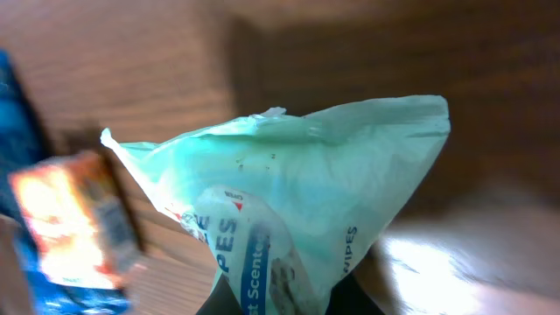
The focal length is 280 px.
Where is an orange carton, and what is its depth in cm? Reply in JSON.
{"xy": [76, 220], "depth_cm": 14.9}
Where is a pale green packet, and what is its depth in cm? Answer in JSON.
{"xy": [286, 187], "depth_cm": 7.8}
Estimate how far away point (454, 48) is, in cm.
7.0
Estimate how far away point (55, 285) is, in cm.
18.2
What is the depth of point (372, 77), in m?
0.082
